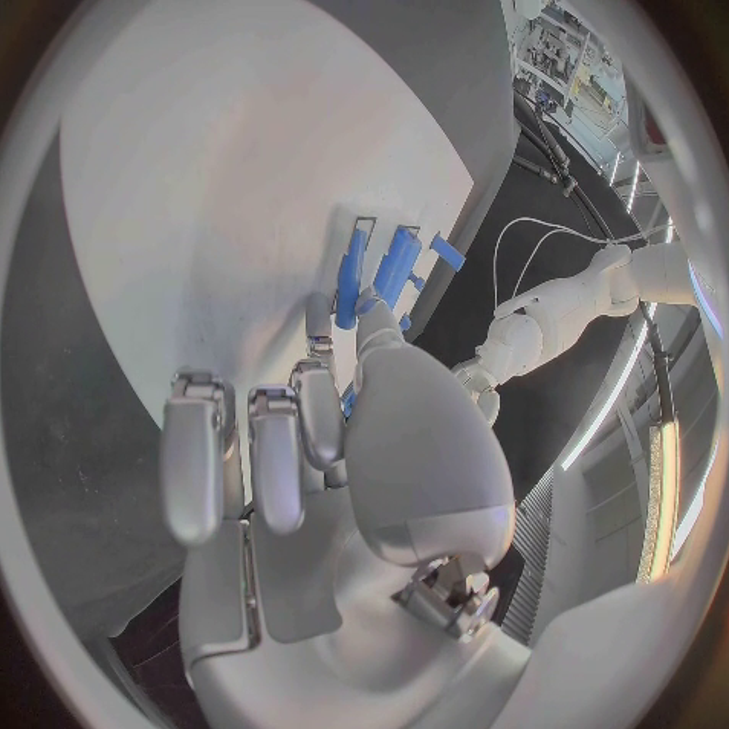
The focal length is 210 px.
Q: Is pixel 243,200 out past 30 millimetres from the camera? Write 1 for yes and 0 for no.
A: 1
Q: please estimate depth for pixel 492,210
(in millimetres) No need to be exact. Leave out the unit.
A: 537
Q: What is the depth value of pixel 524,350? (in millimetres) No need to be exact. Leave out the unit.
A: 301
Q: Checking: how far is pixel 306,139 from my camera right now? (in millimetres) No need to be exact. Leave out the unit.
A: 64
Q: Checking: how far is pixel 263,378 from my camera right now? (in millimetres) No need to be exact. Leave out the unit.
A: 136
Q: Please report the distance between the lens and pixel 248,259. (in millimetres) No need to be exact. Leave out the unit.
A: 78
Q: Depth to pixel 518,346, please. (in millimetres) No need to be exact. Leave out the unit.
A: 304
